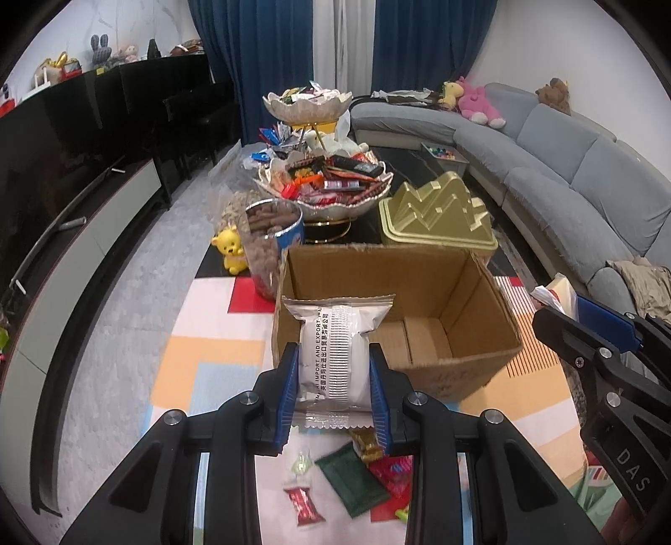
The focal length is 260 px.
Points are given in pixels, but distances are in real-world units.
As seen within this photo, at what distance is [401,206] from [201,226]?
124.9cm

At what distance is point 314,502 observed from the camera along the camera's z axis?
0.22m

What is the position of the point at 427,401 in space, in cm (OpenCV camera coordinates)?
(3.2, 3.9, 7.6)

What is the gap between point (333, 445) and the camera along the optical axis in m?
0.28

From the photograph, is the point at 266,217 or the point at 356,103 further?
the point at 356,103

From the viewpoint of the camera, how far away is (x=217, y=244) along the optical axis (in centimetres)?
43.2

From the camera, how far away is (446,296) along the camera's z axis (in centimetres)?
34.7

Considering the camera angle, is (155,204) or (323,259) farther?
(155,204)

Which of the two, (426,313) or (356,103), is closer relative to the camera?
(426,313)

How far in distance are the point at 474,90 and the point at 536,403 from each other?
104.50 inches

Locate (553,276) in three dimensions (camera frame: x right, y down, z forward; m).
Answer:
(0.937, -0.039, 0.796)

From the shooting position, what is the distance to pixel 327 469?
0.808ft

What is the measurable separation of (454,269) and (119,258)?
1.60 meters

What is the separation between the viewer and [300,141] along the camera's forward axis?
0.76 metres

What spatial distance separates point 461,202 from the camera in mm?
354

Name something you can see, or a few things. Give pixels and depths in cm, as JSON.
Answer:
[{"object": "gold mountain-shaped lid box", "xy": [436, 214], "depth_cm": 36.4}, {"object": "white snack packet", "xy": [336, 348], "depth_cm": 10.1}, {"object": "dark green packet", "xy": [352, 482], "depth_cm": 23.5}, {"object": "snack jar", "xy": [269, 247], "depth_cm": 33.9}, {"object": "open cardboard box", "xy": [482, 294], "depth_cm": 27.2}, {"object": "yellow toy", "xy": [229, 250], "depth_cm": 43.0}]

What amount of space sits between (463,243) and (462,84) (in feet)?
8.22

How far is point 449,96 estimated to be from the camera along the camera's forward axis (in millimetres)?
1730
